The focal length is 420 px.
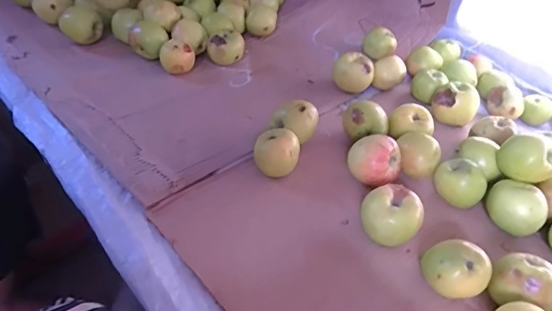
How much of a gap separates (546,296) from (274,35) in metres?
0.660

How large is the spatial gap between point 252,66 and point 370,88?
22.0 cm

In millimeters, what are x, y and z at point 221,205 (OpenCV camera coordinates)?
(-67, 62, 515)

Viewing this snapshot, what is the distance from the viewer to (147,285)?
0.421 m

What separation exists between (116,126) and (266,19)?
1.329ft

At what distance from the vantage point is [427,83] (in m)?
0.720

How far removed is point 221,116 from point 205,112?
0.085ft

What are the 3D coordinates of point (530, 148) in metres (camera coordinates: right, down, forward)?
(0.315, -0.009, 0.519)

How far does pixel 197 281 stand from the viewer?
442 mm

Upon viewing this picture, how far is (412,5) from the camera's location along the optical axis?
91.2 centimetres

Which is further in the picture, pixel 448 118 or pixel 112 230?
pixel 448 118

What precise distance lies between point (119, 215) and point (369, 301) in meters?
0.291

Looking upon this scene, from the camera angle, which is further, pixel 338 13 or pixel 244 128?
pixel 338 13

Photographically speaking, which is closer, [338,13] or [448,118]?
[448,118]

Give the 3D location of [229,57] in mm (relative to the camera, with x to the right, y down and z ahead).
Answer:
(-84, -178, 760)

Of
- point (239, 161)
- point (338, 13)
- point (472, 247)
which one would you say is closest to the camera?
point (472, 247)

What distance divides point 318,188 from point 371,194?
3.36 inches

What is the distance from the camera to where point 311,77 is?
0.772 metres

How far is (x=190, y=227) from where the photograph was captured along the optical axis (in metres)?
0.489

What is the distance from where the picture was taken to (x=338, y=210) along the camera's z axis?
1.729 ft

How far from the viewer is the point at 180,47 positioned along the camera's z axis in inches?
28.06

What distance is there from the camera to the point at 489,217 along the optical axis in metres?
0.533

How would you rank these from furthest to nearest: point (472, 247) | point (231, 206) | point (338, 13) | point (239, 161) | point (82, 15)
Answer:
point (338, 13), point (82, 15), point (239, 161), point (231, 206), point (472, 247)
